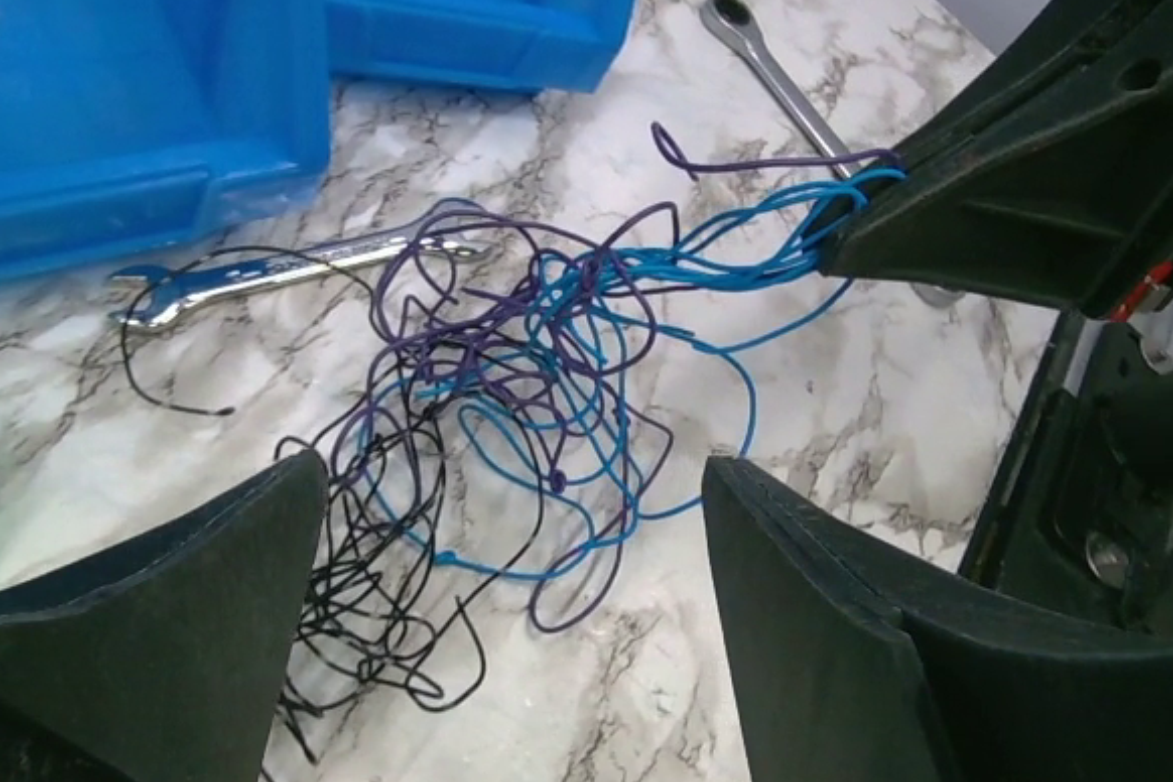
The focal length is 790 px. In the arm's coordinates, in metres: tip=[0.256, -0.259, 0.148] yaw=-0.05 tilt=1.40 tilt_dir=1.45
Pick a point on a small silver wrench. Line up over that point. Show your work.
Small silver wrench: pixel (172, 295)
Spot straight below the gripper: (379, 623)
Error right in the picture: about -0.085 m
Error up in the picture: about 0.102 m
Picture right, in the arm's axes = (cos(yaw), sin(yaw)) = (cos(-0.05), sin(-0.05)) = (0.999, -0.050)
Picture up, in the arm's axes = (-sin(yaw), cos(yaw)) = (0.050, 0.999)
Move = error right * picture right + error up * picture up = -0.085 * (0.999, -0.050) + 0.102 * (0.050, 0.999) = (-0.080, 0.106) m
Target = tip + move = (0.256, -0.259) + (-0.080, 0.106) = (0.176, -0.153) m
Distance to move = sqrt((-0.080)^2 + 0.106^2) = 0.133 m
Lined up to begin with (within 0.02 m)? 0.133 >= 0.02, so no
